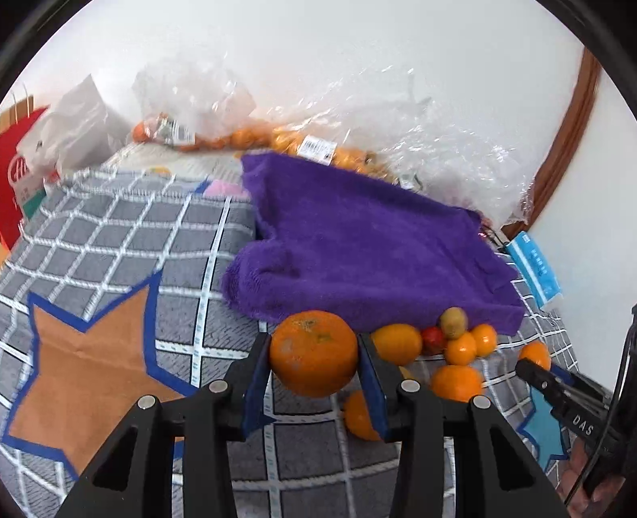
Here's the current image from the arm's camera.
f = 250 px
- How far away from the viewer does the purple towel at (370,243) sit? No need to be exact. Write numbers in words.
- twenty-six centimetres
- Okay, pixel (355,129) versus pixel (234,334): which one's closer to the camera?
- pixel (234,334)
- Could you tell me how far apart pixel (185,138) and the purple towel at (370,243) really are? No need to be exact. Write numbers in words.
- twenty-eight centimetres
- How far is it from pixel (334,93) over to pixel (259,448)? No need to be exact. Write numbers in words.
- forty-five centimetres
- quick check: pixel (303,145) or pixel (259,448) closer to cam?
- pixel (259,448)
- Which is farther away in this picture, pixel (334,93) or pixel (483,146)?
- pixel (334,93)
